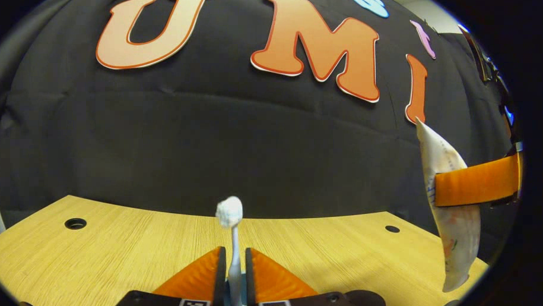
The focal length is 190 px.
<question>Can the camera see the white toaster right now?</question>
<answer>no</answer>
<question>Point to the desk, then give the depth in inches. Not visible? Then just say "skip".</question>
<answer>x=107, y=256, 7.3 inches</answer>
